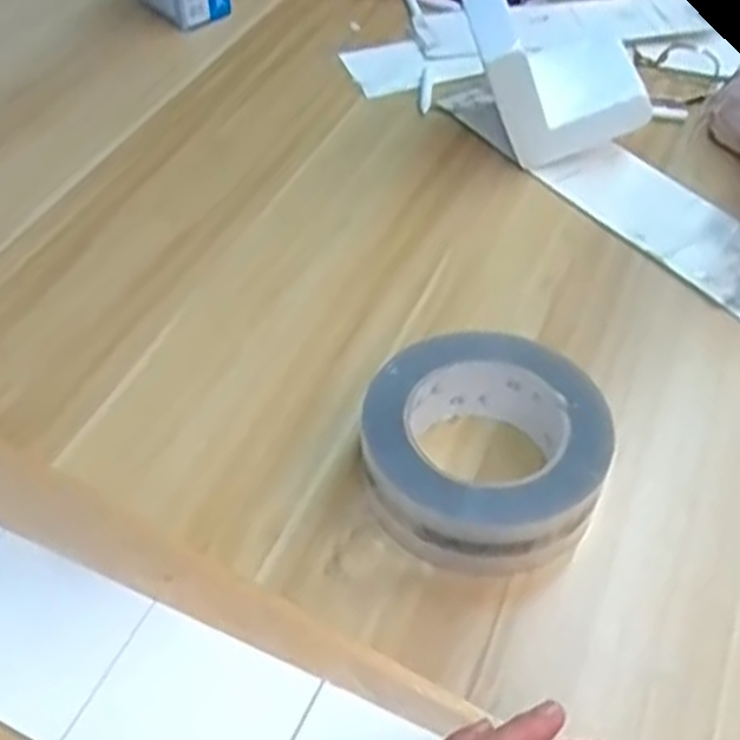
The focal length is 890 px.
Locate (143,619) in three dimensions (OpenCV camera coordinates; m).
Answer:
(-0.106, 0.116, 0.413)

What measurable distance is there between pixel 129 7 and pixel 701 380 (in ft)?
2.012

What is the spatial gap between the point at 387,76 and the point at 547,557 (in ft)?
1.464

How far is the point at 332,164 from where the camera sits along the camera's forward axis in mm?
663

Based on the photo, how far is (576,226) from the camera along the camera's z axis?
0.617 meters

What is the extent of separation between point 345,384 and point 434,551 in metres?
0.123

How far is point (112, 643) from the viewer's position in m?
0.403

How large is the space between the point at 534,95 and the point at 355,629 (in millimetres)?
388

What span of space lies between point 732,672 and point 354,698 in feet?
0.553

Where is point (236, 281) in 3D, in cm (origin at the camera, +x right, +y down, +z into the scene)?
(-8.7, -5.7, 57.7)

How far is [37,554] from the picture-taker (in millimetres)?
433

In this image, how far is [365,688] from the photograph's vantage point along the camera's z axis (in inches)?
15.43

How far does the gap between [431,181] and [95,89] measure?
29.6 centimetres

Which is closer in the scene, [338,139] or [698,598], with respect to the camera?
[698,598]

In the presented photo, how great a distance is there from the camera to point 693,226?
60.8 centimetres

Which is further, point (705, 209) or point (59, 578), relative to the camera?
point (705, 209)

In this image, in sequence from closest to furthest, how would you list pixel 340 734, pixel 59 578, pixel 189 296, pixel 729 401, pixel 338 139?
1. pixel 340 734
2. pixel 59 578
3. pixel 729 401
4. pixel 189 296
5. pixel 338 139

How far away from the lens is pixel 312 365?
1.744 feet

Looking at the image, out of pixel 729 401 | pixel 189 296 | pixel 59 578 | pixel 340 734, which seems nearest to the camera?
pixel 340 734

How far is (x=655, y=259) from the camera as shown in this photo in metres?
0.590

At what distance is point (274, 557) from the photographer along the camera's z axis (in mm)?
439

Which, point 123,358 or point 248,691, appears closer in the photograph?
point 248,691

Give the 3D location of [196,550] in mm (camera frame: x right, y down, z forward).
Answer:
(-87, 90, 442)
